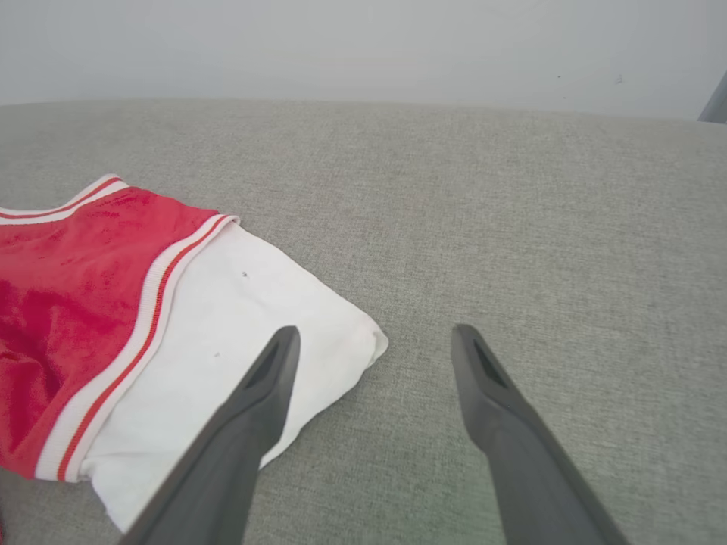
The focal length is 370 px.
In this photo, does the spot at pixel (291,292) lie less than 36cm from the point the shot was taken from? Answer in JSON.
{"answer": true}
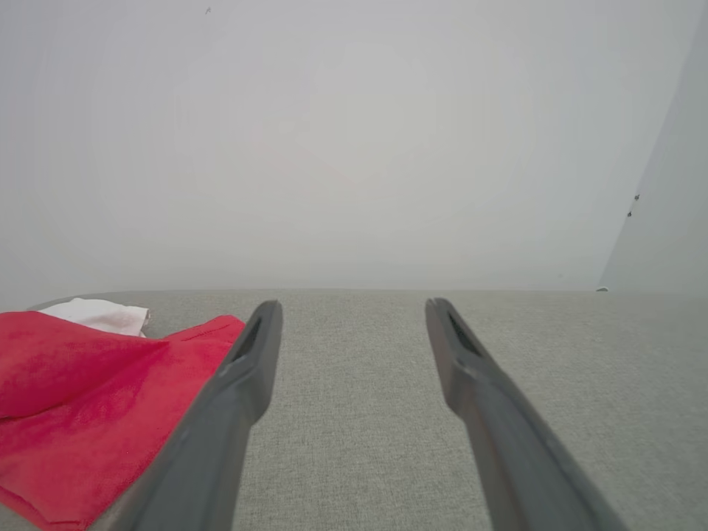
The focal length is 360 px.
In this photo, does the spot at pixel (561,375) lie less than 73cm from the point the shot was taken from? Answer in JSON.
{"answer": true}
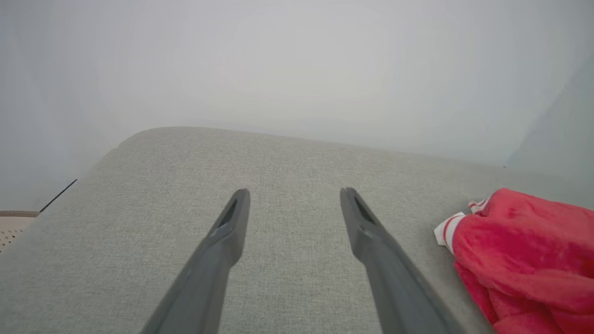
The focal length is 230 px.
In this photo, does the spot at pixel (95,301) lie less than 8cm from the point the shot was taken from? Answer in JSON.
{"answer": false}
